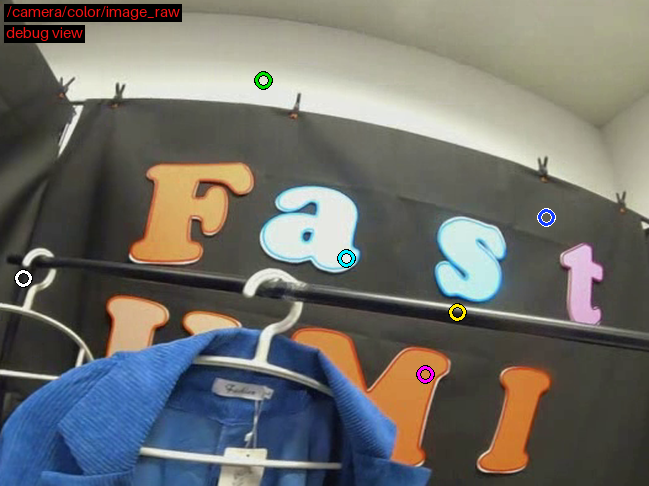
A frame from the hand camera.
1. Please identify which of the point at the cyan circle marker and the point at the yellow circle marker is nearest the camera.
the point at the yellow circle marker
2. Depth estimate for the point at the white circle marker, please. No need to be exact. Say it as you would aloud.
forty-one centimetres
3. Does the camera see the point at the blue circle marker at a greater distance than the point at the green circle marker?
nope
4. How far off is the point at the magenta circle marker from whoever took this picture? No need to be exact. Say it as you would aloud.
seventy-nine centimetres
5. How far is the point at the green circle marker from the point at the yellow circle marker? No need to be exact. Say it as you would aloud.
one hundred sixty-four centimetres
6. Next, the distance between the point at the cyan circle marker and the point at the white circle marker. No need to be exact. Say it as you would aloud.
sixty-four centimetres
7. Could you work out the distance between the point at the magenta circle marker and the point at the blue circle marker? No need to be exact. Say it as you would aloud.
sixty-one centimetres
